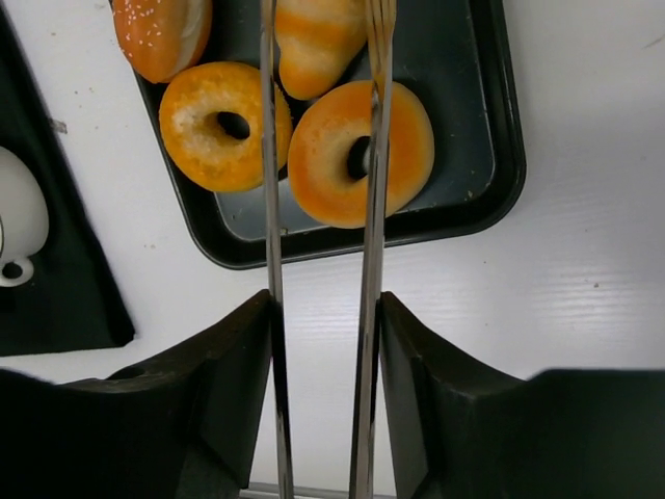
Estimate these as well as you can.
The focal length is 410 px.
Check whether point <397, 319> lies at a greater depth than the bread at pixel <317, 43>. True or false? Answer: False.
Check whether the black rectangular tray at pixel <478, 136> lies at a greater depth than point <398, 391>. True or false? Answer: True.
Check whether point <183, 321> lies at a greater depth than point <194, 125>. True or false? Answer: True.
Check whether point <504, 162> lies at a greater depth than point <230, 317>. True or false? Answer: True.
